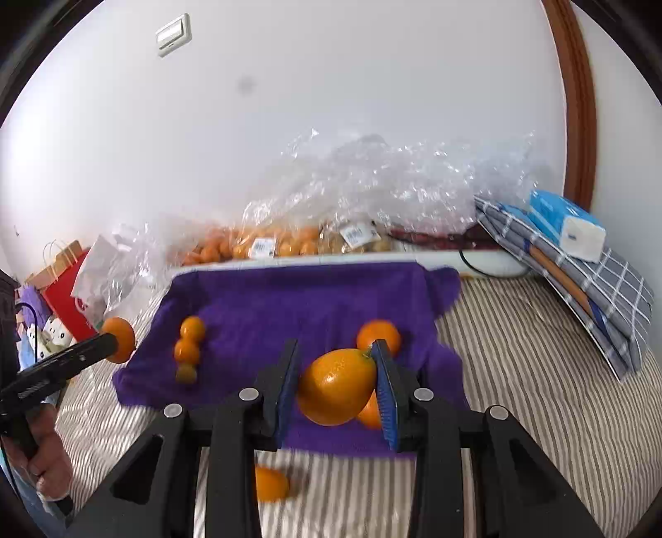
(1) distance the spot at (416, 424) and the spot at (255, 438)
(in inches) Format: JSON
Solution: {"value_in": 2.0}
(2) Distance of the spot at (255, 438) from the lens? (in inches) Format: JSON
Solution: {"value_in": 2.5}
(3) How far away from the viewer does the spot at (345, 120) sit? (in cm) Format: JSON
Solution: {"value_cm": 37.3}
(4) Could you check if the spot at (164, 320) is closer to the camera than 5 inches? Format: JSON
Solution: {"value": false}
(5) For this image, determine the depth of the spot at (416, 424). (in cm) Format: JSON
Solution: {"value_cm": 6.8}
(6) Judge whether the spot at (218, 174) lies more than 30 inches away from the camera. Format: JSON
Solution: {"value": false}
